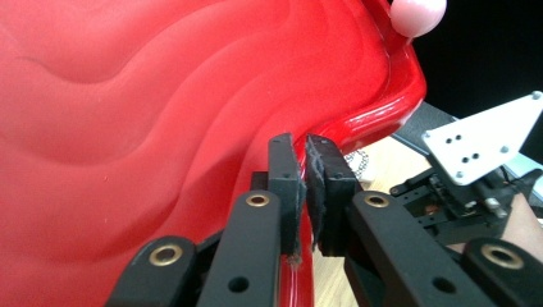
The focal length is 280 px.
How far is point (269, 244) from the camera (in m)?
0.057
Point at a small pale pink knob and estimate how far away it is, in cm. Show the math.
Pixel: (415, 14)
Opposite edges: (391, 18), (441, 18)
Size in the image = 441 - 391 = 50 px
Real size ≈ 2.7 cm
Distance from the camera = focal length · real size / size in the image = 280 · 2.7 / 50 = 15.1 cm
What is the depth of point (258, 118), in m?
0.124
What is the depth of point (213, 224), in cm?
10.9
